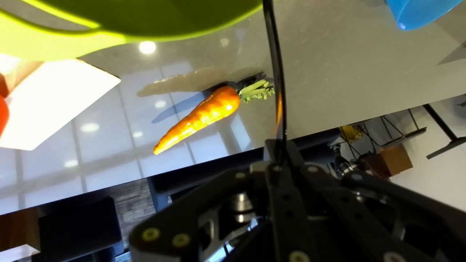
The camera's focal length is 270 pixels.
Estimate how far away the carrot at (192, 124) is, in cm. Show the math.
Physical size: about 14.1 cm
Edges: (154, 153), (236, 92)
Size in the image = sqrt((236 - 154)^2 + (153 - 92)^2) = 102 px
Distance = focal length * physical size / size in the image = 270 * 14.1 / 102 = 37.3 cm
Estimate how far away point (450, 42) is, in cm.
59.1
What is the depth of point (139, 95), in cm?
33.1
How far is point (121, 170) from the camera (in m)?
0.489
